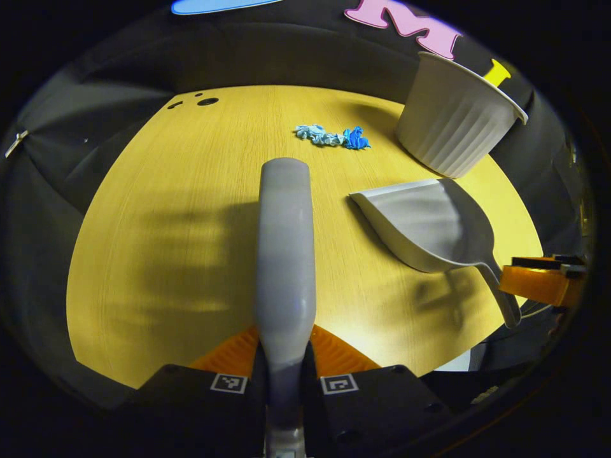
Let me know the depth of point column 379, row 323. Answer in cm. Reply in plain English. The estimated depth of point column 379, row 323 from the camera is 17.2 cm.
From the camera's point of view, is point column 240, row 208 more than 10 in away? nope
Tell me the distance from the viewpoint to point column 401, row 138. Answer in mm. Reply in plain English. Point column 401, row 138 is at a depth of 341 mm.
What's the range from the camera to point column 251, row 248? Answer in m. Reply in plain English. From the viewpoint of this photo, point column 251, row 248 is 0.195 m away.
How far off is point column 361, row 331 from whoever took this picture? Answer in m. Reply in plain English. Seen from the camera, point column 361, row 331 lies at a depth of 0.166 m.
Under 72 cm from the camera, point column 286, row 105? yep
